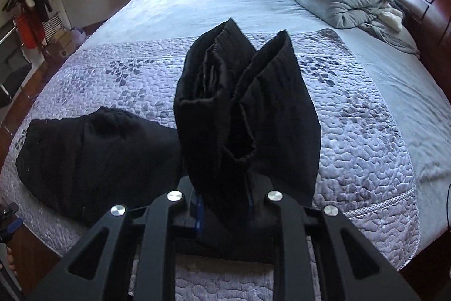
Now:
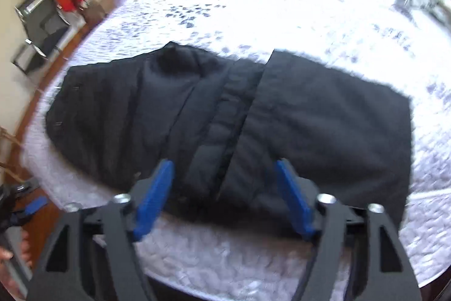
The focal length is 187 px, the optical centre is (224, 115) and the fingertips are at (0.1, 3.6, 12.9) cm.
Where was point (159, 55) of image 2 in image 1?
[94, 119]
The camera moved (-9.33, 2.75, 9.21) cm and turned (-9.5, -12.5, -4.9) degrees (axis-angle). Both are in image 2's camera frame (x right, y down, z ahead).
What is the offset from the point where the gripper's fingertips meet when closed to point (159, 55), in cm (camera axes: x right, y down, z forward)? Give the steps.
Match in image 1: (94, 119)
Lens distortion: too large to triangulate
Depth ≈ 28.7 cm
Right of the camera ≈ -10.9 cm
Down from the camera ≈ -10.1 cm
From the fingertips = (right, down, depth) − fingertips = (-10.9, -10.1, 28.7) − (0.1, 3.6, 12.9) = (-11.0, -13.7, 15.8) cm
Would closing now pinch that exact spot? no
